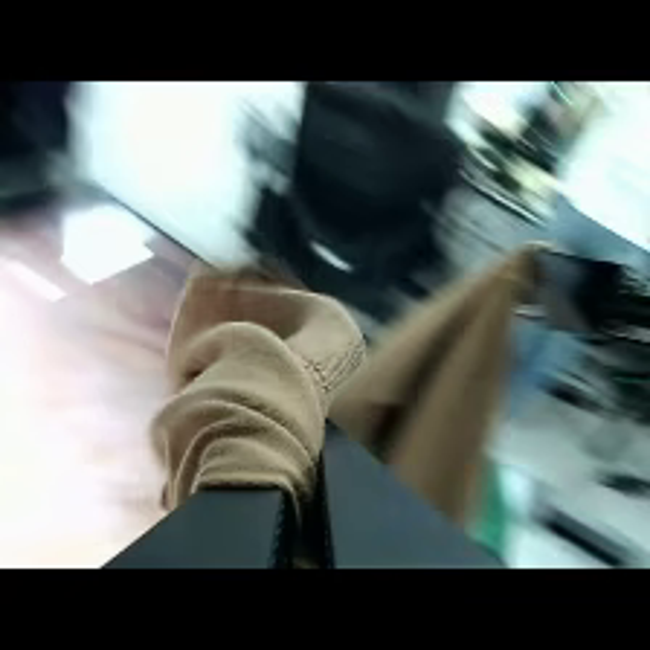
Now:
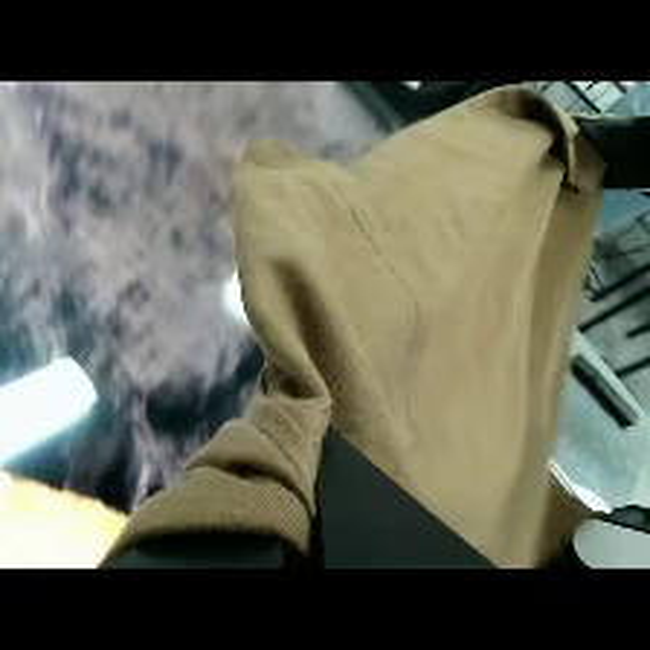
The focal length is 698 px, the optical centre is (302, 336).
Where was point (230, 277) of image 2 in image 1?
[121, 526]
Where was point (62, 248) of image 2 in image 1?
out of view
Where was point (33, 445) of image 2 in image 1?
out of view
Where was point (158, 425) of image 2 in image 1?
out of view
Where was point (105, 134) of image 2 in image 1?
out of view
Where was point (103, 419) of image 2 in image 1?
out of view
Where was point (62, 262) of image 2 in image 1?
out of view
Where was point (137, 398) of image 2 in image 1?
out of view
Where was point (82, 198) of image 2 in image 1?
out of view
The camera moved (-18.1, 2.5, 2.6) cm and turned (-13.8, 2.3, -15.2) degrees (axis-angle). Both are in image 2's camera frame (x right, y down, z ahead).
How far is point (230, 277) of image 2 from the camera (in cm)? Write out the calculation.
Same point in image 1: (121, 526)
Lens distortion: small
Without the rotation = (121, 526) rotated by (13.8, -2.3, 15.2) degrees = (75, 300)
Parallax in x = 75 - 230 = -155 px
Pixels from centre = 75 - 302 = -227 px
Depth = (focal length · move right - pixels from centre · move ahead) / parallax = (698 · (-18.1) - (-227) · 2.6) / (-155) = (-12633.8 - (-590.2)) / (-155) = -12043.6 / (-155) = 77.7 cm
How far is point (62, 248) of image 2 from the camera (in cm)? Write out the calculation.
Same point in image 1: out of view, so can't triangulate
Depth by eye ≈ 65.4 cm
